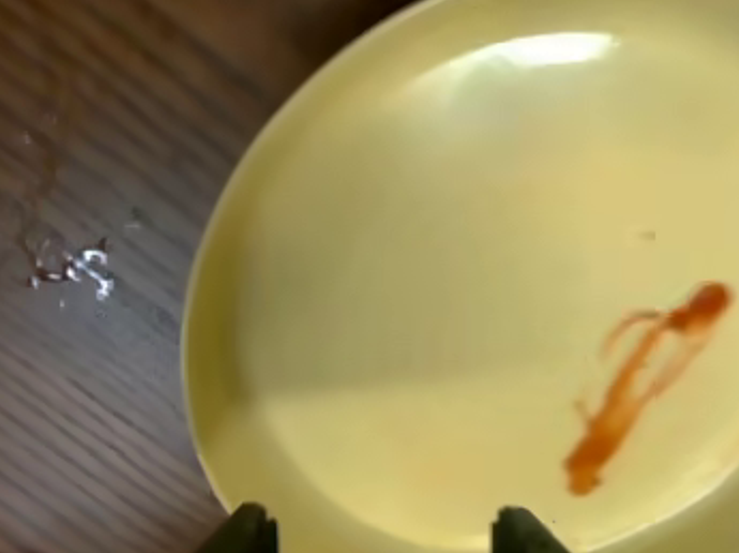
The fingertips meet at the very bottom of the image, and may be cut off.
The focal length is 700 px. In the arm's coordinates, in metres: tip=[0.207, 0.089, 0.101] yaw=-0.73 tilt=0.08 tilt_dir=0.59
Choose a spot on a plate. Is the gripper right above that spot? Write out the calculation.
Plate: pixel (575, 273)
Going straight down, the gripper lands at: (374, 292)
Gap right in the picture ≈ 0.053 m
Gap up in the picture ≈ 0.004 m
Picture right, in the arm's axes = (cos(yaw), sin(yaw)) = (cos(-0.73), sin(-0.73)) = (0.745, -0.667)
Picture up, in the arm's axes = (-sin(yaw), cos(yaw)) = (0.667, 0.745)
Move = gap right × picture right + gap up × picture up = 0.053 × (0.745, -0.667) + 0.004 × (0.667, 0.745) = (0.042, -0.032) m
Goal = tip + move = (0.207, 0.089) + (0.042, -0.032) = (0.249, 0.057) m
Length of the move = √(0.042² + (-0.032)²) = 0.053 m
Lined up (within 0.02 m)? 0.053 ≥ 0.02, so no
